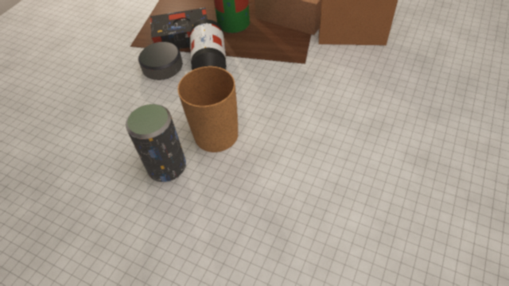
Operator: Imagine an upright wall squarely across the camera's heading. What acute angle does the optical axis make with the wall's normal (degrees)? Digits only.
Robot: 52
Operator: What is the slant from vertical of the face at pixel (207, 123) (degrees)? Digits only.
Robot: 2
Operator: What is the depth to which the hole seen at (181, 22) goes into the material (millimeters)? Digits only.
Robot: 3
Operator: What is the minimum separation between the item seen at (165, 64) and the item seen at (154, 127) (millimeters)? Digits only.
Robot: 181
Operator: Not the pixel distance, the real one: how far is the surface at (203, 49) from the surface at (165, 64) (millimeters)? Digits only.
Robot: 86
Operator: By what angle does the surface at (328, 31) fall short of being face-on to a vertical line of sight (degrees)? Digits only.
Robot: 90
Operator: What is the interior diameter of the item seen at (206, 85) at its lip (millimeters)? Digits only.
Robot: 85
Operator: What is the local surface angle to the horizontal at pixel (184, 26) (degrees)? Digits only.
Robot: 6
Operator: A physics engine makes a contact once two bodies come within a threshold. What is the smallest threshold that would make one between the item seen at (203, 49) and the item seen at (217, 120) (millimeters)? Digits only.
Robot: 54
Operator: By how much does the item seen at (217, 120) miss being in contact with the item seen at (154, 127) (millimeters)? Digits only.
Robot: 26
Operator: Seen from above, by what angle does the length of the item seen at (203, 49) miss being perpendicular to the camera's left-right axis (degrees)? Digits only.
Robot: 3
